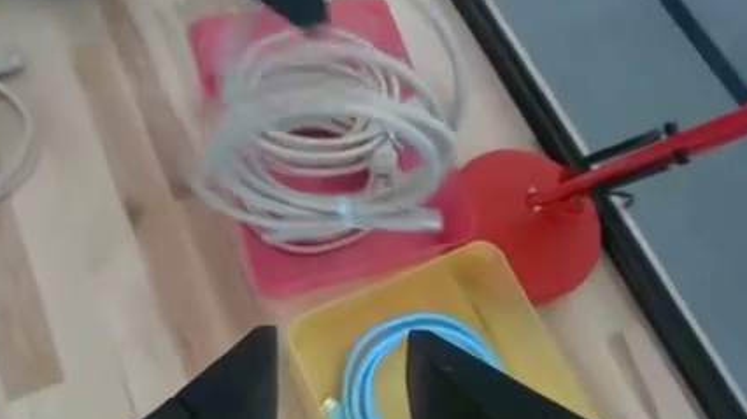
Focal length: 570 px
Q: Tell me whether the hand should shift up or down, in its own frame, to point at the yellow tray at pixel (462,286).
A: down
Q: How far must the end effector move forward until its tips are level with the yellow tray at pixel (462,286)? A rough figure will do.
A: 366 mm
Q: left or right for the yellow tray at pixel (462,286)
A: right
